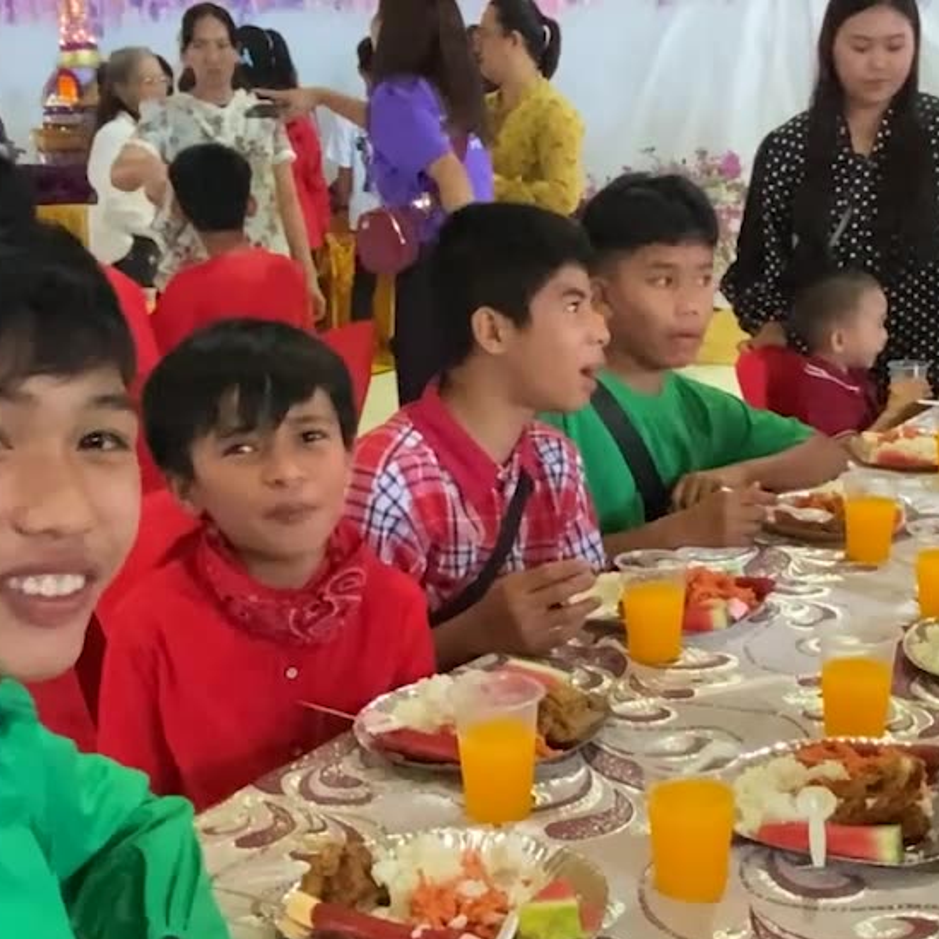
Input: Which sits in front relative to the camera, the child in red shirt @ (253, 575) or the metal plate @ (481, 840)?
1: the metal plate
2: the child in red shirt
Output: 1
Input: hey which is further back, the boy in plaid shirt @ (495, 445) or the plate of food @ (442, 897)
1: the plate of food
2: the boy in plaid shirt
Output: 2
